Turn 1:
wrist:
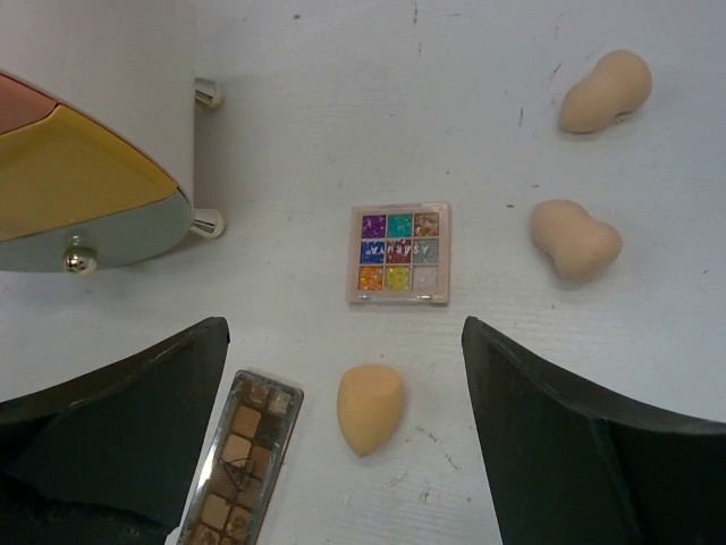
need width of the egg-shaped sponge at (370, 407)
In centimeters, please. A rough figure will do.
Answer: 4 cm
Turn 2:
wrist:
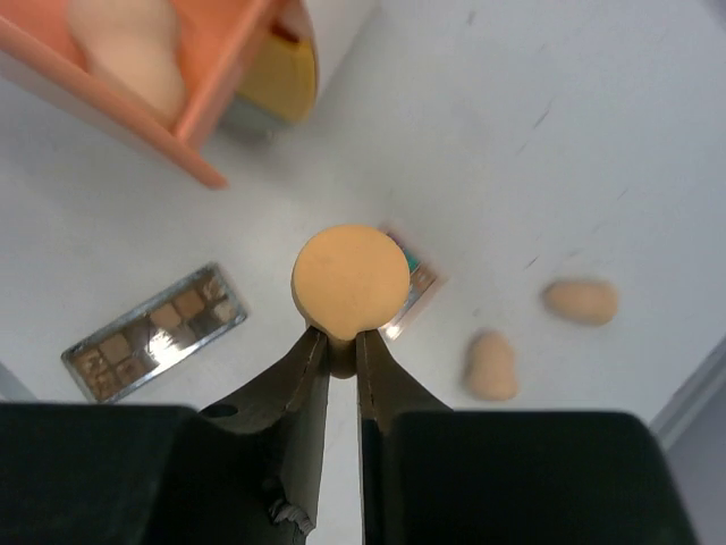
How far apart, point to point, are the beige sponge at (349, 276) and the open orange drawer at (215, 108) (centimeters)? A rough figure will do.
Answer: 10 cm
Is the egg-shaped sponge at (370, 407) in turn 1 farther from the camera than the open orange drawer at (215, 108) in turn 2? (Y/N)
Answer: Y
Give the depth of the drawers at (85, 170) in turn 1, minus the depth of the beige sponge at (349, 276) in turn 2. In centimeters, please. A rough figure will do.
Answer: 10 cm
